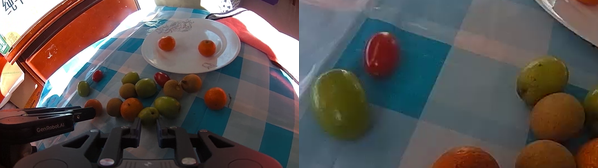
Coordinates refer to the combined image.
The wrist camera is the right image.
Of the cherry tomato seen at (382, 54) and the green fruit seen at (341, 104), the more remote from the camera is the cherry tomato.
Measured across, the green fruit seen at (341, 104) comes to 3 cm.
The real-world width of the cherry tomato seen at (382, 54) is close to 2 cm.
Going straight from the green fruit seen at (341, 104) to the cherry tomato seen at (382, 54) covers 4 cm.
